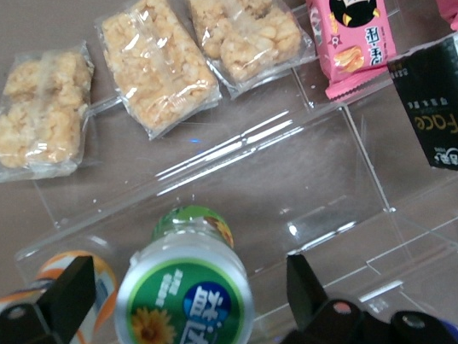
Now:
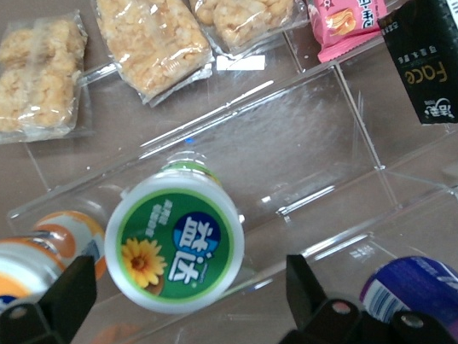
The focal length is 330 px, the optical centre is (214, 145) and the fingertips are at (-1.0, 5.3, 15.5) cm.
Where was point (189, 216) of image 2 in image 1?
[199, 286]
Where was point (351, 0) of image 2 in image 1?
[360, 38]
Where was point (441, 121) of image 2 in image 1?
[451, 168]
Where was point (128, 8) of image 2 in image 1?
[135, 41]
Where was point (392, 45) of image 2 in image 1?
[402, 89]
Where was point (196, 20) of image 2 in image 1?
[203, 55]
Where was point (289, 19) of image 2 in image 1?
[297, 55]
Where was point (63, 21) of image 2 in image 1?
[70, 54]
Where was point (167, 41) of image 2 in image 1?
[174, 77]
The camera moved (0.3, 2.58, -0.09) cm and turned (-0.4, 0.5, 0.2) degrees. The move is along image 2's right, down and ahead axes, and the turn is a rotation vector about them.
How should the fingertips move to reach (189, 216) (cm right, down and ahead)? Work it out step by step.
Match in image 1: (199, 286)
Lens distortion: small
Corrected for the turn = (199, 286) rotated by (0.4, -0.5, -0.2) degrees = (197, 283)
Shift in y = 283 − 216 = 67 px
Pixels from centre = 283 − 145 = 138 px
Depth = (focal length × move down − pixels from centre × move ahead) / shift = (330 × 2.58 − 138 × (-0.09)) / 67 = (851.4 − (-12.42)) / 67 = 863.82 / 67 = 12.9 cm
Right of the camera = (x − centre x) × depth / focal length = (189 − 214) × 12.9 / 330 = -1.0 cm
Down from the camera = (y − centre y) × depth / focal length = (216 − 145) × 12.9 / 330 = 2.8 cm
Offset = (right, down, depth) − fingertips = (-1.0, 2.8, 12.9) − (-1.0, 5.3, 15.5) = (0.0, -2.5, -2.6) cm
Between the fingers? no
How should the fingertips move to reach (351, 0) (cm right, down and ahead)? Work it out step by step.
Match in image 1: (360, 38)
Lens distortion: small
Corrected for the turn = (360, 38) rotated by (0.4, -0.5, -0.2) degrees = (357, 35)
Shift in y = 35 − 0 = 35 px
Pixels from centre = 35 − 145 = -110 px
Depth = (focal length × move down − pixels from centre × move ahead) / shift = (330 × 2.58 − (-110) × (-0.09)) / 35 = (851.4 − 9.9) / 35 = 841.5 / 35 = 24.0 cm
Right of the camera ≈ 10.1 cm
Down from the camera ≈ -10.7 cm
Offset = (right, down, depth) − fingertips = (10.1, -10.7, 24.0) − (-1.0, 5.3, 15.5) = (11.1, -16.0, 8.5) cm
Between the fingers? no
